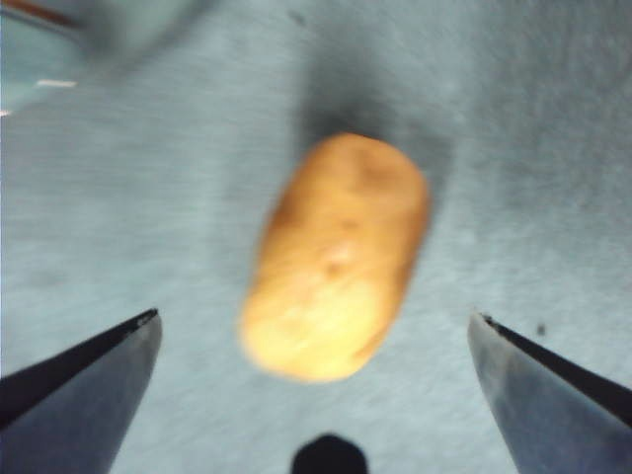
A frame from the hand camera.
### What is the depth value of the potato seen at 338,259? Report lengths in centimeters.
About 15 centimeters from the camera.

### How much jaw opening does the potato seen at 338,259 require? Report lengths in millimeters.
I'd say 57 millimeters.

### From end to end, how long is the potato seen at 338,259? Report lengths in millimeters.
Around 90 millimeters, longest side.

